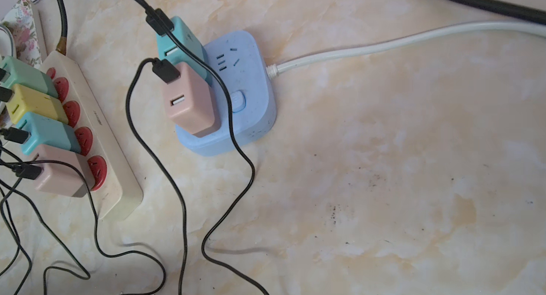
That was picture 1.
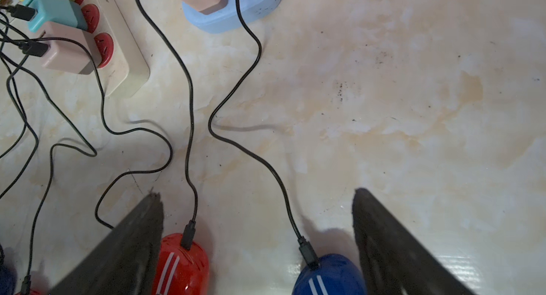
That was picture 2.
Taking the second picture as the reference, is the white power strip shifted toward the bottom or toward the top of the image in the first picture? Toward the bottom.
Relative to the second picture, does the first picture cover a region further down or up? Up.
